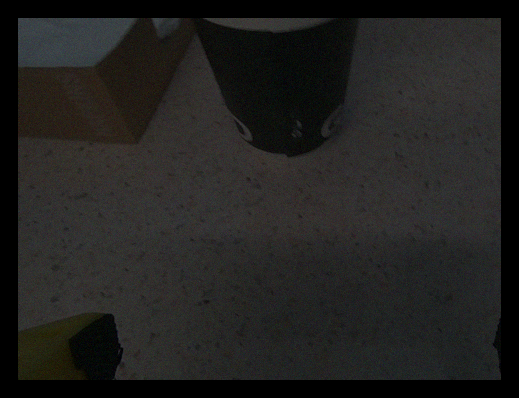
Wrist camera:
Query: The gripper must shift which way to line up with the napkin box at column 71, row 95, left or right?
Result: Left.
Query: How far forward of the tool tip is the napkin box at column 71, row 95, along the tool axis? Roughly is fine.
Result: Around 147 mm.
